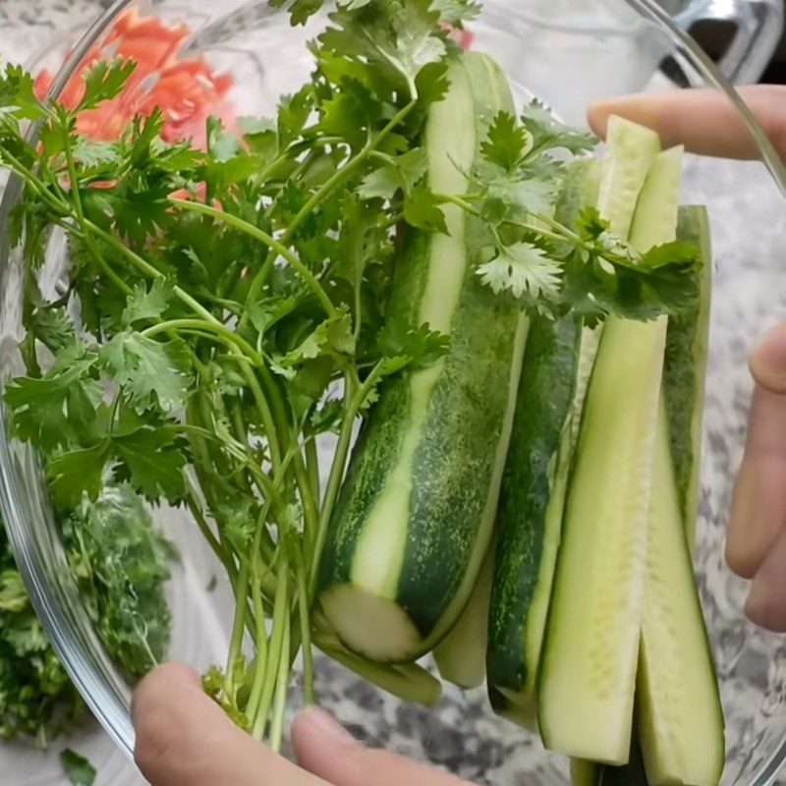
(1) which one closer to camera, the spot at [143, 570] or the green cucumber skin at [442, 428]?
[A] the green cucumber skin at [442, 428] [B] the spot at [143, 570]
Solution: [A] the green cucumber skin at [442, 428]
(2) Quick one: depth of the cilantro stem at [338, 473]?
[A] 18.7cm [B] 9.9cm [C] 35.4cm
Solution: [C] 35.4cm
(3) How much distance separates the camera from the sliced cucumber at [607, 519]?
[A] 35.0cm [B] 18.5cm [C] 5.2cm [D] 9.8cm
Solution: [A] 35.0cm
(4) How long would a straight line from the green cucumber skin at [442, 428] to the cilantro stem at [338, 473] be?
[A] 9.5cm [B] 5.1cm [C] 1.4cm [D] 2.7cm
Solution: [D] 2.7cm
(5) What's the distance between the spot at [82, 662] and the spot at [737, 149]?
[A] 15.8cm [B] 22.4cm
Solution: [B] 22.4cm
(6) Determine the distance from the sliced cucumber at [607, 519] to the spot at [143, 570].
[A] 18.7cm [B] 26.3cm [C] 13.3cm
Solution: [C] 13.3cm
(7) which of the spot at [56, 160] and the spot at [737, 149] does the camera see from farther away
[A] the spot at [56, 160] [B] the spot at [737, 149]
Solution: [B] the spot at [737, 149]
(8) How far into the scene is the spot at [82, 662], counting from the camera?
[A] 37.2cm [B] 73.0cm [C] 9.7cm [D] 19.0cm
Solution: [A] 37.2cm
